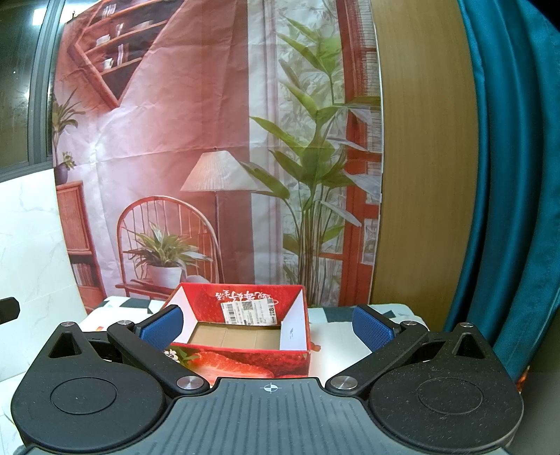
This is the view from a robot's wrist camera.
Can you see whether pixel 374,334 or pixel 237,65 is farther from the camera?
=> pixel 237,65
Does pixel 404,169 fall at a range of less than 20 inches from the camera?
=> no
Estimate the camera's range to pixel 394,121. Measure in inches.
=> about 24.5 inches
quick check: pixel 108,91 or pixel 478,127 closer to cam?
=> pixel 478,127
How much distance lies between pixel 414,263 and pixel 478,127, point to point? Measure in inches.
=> about 17.4 inches
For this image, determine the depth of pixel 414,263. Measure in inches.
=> about 27.4 inches
